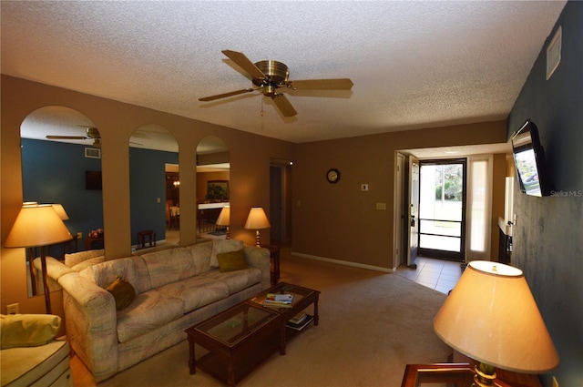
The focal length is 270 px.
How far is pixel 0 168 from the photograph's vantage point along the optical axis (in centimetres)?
225

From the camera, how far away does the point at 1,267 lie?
226 cm

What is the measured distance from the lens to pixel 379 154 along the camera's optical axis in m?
4.86

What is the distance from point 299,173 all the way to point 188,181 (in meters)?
2.72

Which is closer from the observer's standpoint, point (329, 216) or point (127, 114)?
point (127, 114)

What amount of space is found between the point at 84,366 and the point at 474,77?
164 inches

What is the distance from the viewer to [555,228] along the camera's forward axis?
149cm

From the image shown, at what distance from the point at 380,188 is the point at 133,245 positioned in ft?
13.0

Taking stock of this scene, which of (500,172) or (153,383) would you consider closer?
(153,383)

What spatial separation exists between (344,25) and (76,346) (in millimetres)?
3327

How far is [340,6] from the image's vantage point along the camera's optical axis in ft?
4.66

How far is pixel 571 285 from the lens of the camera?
124 cm

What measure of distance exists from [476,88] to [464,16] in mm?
1388

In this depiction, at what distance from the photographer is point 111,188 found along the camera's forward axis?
2939 millimetres

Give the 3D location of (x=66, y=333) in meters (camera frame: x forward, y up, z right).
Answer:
(2.55, -1.35, -2.16)

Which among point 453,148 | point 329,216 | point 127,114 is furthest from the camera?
point 329,216

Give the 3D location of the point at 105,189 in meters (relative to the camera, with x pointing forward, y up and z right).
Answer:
(2.89, 0.04, -2.02)

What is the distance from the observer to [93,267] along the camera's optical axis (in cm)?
254

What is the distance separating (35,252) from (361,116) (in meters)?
3.89

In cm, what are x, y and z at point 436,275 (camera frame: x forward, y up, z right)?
(468, -144, 256)

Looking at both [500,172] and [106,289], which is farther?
[500,172]

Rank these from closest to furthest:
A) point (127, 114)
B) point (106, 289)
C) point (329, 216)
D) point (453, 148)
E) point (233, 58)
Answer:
1. point (233, 58)
2. point (106, 289)
3. point (127, 114)
4. point (453, 148)
5. point (329, 216)

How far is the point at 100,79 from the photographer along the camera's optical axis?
2.39 meters
